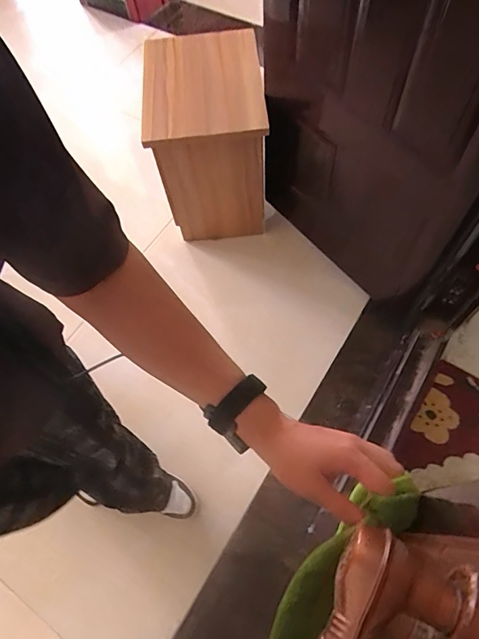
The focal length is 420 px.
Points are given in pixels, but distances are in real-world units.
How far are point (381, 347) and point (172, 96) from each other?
1.007 metres

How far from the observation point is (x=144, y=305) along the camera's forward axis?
40.6 cm

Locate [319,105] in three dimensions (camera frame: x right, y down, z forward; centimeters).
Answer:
(21.0, -56.0, 111.2)

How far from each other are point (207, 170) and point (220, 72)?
0.924ft

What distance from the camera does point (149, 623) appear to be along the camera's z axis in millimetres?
1066

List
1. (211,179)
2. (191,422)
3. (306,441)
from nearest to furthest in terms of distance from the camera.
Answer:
(306,441) < (191,422) < (211,179)

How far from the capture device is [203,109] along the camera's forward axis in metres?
1.197

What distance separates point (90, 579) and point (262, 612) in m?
0.463

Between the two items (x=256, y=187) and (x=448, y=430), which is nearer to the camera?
(x=448, y=430)

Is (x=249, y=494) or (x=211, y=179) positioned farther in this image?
(x=211, y=179)

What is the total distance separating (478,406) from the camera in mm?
1282

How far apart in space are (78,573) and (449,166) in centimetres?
138.8

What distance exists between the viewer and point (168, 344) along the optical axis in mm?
409

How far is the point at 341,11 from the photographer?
93.0 cm

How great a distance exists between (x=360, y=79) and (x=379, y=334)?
0.761 metres

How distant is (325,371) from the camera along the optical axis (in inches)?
56.61

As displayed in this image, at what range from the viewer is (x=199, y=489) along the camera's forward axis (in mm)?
1183

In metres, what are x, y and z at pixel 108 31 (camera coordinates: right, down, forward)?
(-0.724, -1.593, 2.352)

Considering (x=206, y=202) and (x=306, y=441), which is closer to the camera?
(x=306, y=441)

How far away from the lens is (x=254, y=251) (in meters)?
1.567

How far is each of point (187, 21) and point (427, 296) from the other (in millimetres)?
1990

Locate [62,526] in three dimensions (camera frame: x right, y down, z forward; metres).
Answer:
(-0.504, 0.590, 1.209)

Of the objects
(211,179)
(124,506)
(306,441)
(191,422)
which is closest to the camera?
(306,441)
